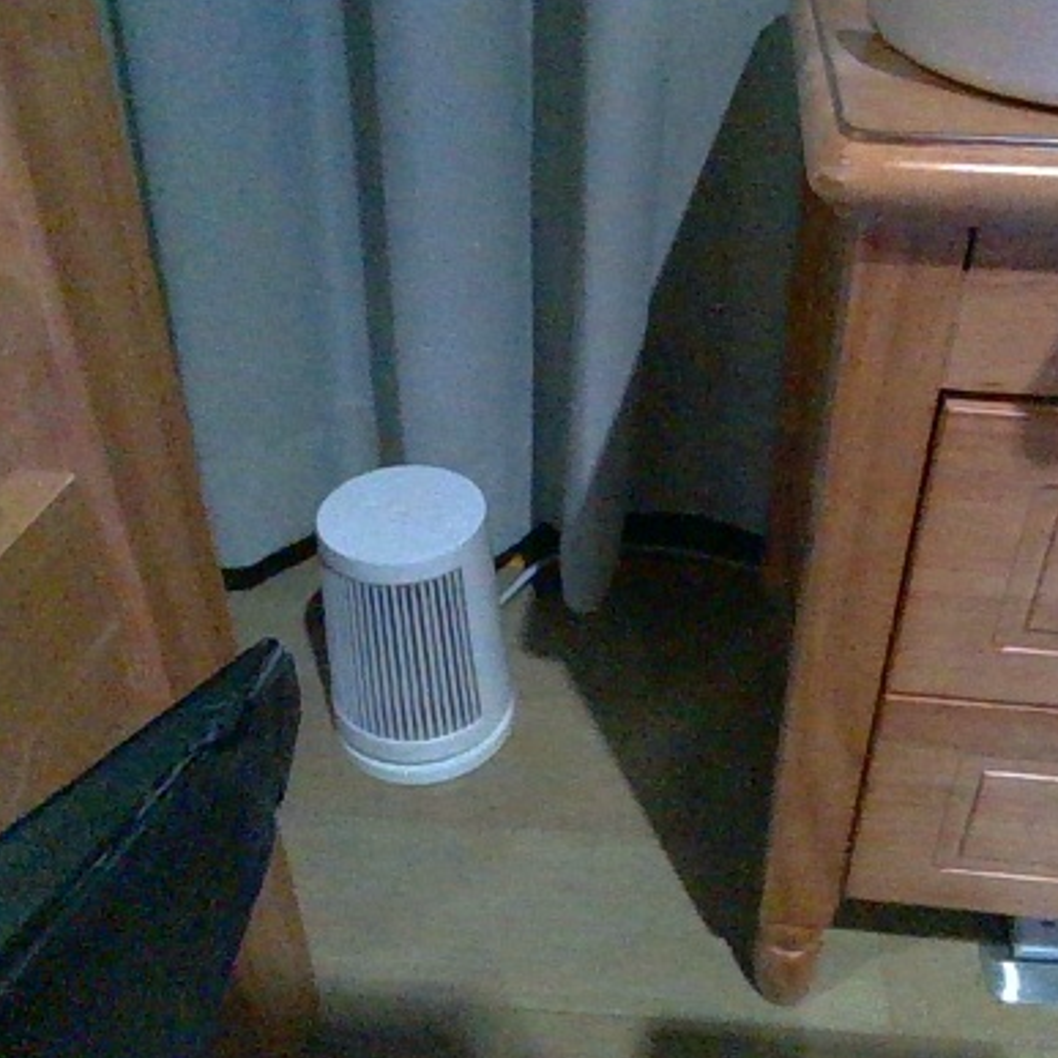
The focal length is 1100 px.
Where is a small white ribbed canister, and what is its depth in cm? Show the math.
Location: (414, 624)
Edge pixels: (389, 469), (433, 783)
Size in the image = √((433 − 389)² + (783 − 469)²) = 317 px
Actual size ≈ 22.6 cm
Depth = focal length × actual size ÷ size in the image = 1100 × 22.6 ÷ 317 = 78.4 cm
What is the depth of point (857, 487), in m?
0.421
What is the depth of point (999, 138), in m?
0.348
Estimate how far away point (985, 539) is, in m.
0.427
